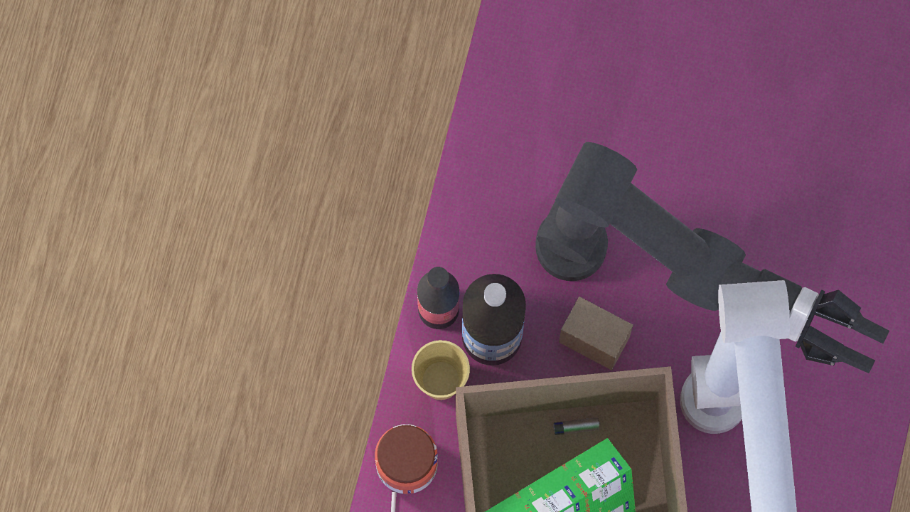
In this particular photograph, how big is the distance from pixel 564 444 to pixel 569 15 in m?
0.647

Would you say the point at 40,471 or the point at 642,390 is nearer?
the point at 642,390

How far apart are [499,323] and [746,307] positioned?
53.5 cm

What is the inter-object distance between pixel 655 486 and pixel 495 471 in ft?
0.761

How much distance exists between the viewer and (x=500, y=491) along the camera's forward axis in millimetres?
4808

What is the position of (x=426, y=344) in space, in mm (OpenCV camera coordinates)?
(-41, 127, 4761)

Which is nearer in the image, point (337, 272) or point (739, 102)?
point (739, 102)

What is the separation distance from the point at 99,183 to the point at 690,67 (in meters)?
1.226

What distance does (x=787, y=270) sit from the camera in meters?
4.880

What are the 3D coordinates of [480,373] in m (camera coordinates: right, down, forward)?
(0.038, 0.171, 4.847)

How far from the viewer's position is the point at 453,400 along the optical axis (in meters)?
4.838

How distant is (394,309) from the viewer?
18.537 feet

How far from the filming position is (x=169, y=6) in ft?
18.899

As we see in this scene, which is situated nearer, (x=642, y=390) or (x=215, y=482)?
(x=642, y=390)

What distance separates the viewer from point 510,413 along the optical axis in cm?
482.8

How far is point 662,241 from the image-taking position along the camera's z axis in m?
4.511

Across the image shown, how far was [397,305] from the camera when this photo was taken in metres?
5.651
